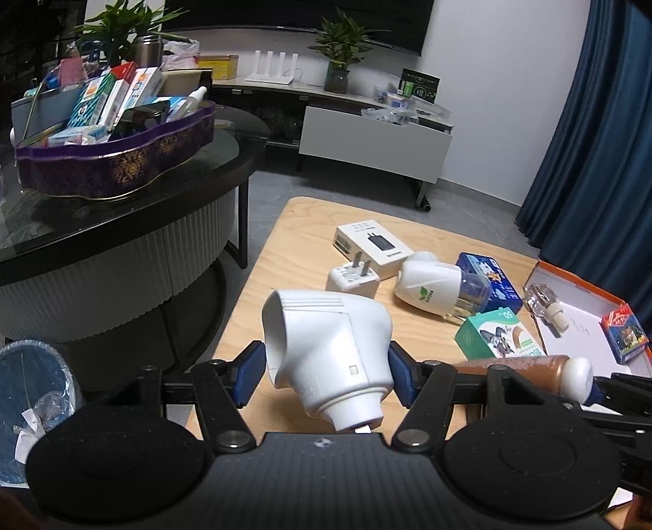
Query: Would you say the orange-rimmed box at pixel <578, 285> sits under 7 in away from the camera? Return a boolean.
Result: False
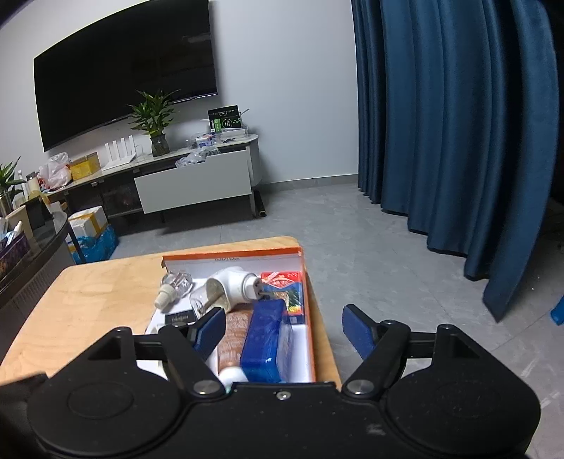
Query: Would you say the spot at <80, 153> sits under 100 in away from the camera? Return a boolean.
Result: True
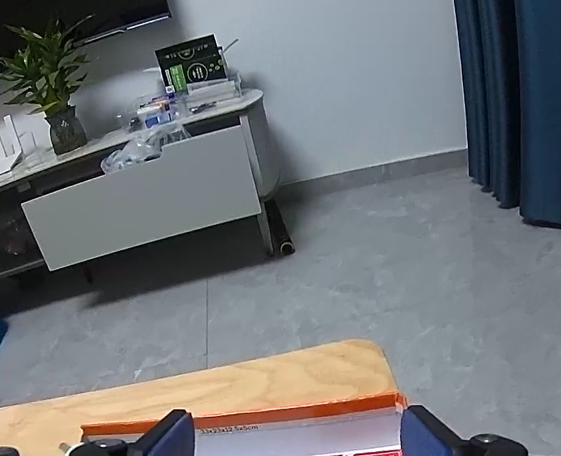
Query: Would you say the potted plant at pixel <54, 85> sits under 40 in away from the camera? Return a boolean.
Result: False
